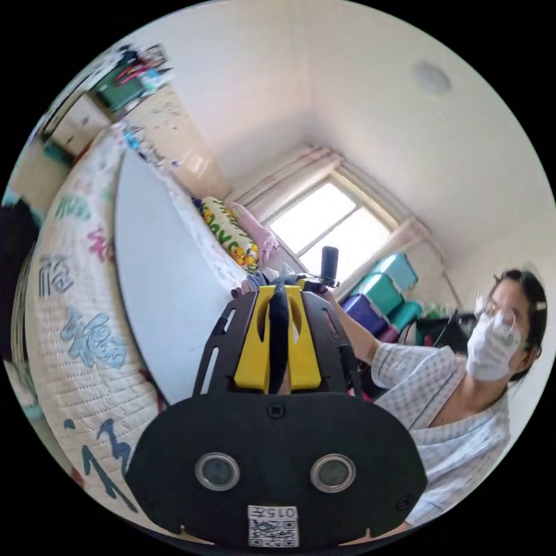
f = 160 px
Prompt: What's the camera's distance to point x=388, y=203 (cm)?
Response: 202.7 centimeters.

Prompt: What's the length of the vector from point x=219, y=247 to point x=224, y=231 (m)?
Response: 0.338 meters.

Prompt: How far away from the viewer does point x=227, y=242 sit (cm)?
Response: 154.1 centimeters.

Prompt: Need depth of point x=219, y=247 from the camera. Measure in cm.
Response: 132.2 centimeters.

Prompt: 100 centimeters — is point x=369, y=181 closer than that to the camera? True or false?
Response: False.

